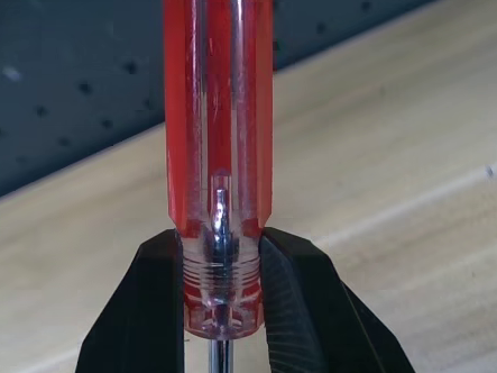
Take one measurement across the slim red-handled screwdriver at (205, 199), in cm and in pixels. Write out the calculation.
Real size ≈ 2.2 cm
Endpoints: (168, 199), (270, 199)
Size in the image = 270 − 168 = 102 px
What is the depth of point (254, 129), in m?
0.089
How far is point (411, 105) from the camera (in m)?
0.199
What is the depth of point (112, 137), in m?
0.249
